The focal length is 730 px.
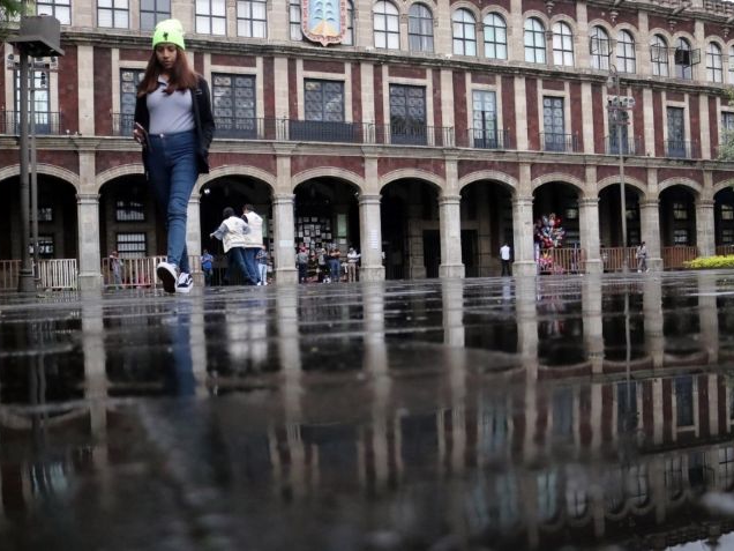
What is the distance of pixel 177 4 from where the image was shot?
24.2 m

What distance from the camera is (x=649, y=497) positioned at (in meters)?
0.81

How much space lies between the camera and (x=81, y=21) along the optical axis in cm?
2319

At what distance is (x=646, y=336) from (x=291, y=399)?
4.73 feet

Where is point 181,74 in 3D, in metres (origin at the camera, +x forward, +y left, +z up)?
(5.84, 1.46, 1.59)

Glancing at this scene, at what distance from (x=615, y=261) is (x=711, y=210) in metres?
4.95

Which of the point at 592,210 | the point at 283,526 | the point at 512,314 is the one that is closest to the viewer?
the point at 283,526

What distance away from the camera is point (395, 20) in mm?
26873

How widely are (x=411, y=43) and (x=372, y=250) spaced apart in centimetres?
794

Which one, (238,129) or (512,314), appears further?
(238,129)

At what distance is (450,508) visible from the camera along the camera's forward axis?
758 millimetres

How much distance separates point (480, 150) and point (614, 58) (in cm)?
793

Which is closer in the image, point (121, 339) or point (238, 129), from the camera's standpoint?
point (121, 339)

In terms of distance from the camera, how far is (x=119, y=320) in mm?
4157

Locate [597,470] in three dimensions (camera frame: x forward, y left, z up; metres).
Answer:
(0.88, -0.28, -0.24)

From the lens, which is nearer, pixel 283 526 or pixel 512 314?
pixel 283 526

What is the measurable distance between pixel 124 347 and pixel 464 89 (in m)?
26.2

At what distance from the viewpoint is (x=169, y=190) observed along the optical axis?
644 centimetres

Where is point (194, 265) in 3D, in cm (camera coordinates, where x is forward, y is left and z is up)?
(2313, 540, 33)

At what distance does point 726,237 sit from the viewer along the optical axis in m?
34.9

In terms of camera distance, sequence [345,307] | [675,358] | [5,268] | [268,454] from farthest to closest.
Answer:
[5,268], [345,307], [675,358], [268,454]

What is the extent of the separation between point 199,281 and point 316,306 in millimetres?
17990

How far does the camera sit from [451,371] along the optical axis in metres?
1.65
